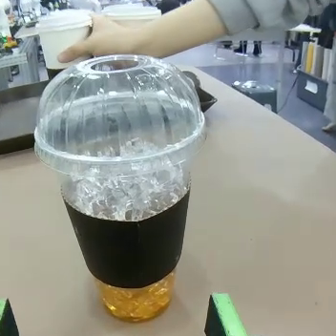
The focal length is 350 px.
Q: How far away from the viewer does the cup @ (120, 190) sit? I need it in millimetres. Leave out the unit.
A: 160
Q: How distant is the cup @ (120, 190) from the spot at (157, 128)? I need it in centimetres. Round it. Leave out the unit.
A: 3
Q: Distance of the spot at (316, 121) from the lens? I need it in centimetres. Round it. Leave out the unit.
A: 289
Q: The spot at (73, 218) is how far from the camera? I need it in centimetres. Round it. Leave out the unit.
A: 19
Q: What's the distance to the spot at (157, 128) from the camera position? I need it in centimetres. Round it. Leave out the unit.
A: 16
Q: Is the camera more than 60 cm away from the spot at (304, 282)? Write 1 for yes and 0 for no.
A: 0
